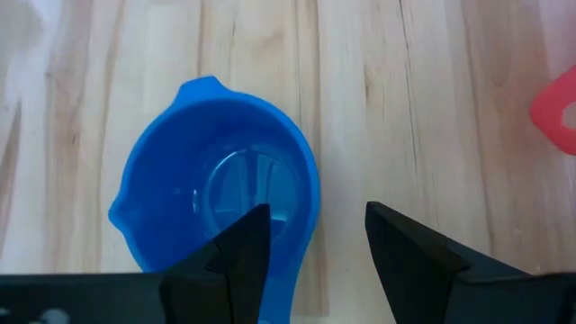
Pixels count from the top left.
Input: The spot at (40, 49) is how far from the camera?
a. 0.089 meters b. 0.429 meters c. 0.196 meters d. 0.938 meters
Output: c
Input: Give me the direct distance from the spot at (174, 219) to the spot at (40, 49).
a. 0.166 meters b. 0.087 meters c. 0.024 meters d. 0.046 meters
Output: a
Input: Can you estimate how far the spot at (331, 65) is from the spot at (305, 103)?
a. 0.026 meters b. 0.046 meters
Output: a
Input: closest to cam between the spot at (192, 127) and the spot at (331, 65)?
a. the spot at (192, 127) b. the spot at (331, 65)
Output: a
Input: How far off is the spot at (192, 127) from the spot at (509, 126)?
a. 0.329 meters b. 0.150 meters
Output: b
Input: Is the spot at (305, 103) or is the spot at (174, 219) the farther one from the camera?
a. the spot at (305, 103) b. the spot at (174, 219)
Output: a
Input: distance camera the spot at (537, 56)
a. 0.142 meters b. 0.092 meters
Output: a
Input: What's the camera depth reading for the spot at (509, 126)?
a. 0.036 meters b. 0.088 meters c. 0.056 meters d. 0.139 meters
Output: d
